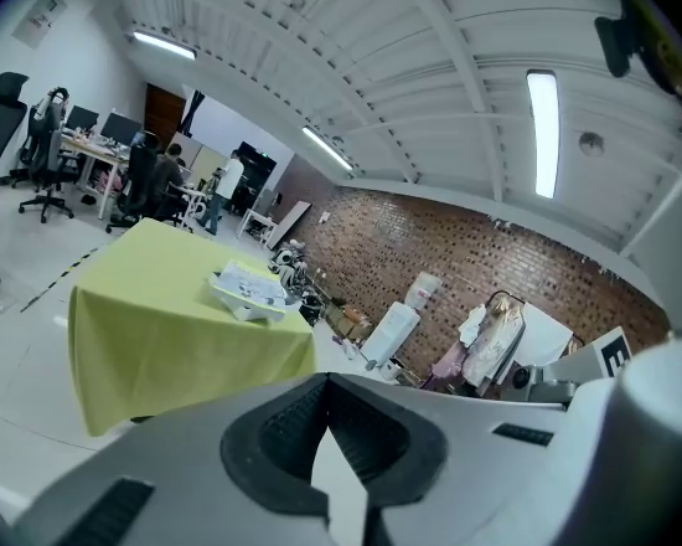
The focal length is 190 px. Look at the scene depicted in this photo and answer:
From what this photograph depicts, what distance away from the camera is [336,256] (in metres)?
3.795

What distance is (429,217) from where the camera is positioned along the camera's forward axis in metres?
2.752

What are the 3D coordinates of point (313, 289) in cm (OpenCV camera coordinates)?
(-54.5, 32.7, 363.2)

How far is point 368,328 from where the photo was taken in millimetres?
2614

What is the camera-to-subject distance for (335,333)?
2.476 m

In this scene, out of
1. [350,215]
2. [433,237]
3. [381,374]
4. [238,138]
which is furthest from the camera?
[238,138]

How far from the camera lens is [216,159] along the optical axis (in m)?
4.411

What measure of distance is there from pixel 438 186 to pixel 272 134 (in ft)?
11.588

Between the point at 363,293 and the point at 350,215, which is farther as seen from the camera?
the point at 350,215

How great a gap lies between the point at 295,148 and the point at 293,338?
4.577m

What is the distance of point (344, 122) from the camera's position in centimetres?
274.7

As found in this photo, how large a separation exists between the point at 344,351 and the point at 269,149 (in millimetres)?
7293

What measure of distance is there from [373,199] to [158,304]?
388.3cm

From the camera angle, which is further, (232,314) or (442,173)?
(442,173)

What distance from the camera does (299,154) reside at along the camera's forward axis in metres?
3.984

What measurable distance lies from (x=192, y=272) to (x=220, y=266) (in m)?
0.149

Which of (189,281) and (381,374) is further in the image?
(381,374)

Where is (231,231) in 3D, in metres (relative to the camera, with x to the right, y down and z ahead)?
(-2.799, -1.107, 4.319)

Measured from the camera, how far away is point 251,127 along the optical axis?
529.5cm

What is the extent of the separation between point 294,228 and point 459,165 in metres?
4.316

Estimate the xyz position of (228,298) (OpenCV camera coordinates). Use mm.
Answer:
(-262, 58, 391)

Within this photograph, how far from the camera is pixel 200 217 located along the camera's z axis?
3.468m

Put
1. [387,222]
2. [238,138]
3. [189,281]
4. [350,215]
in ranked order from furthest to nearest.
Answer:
[238,138], [350,215], [387,222], [189,281]
